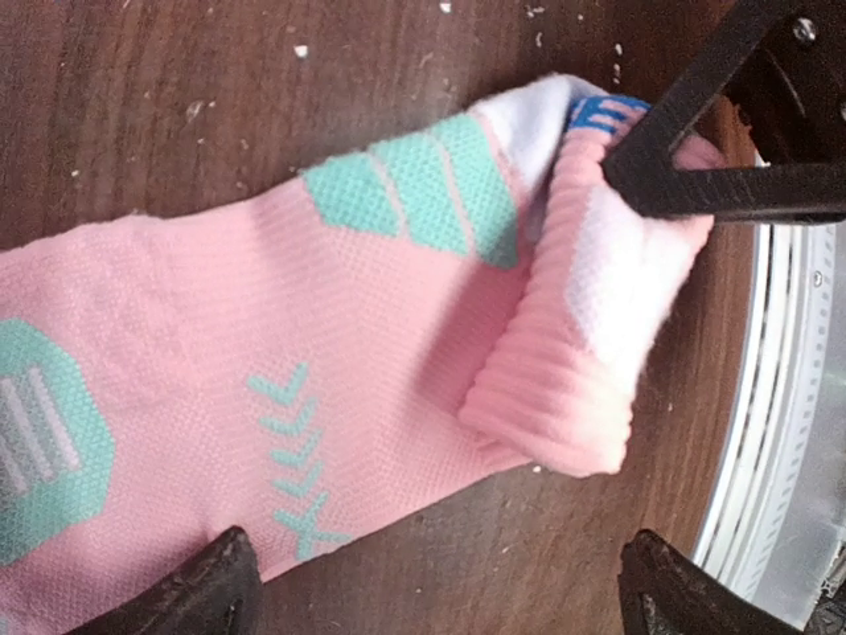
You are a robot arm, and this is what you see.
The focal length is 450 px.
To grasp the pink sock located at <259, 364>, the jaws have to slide left.
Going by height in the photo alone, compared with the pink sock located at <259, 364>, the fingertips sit lower.
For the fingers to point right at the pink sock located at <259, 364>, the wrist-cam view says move up.
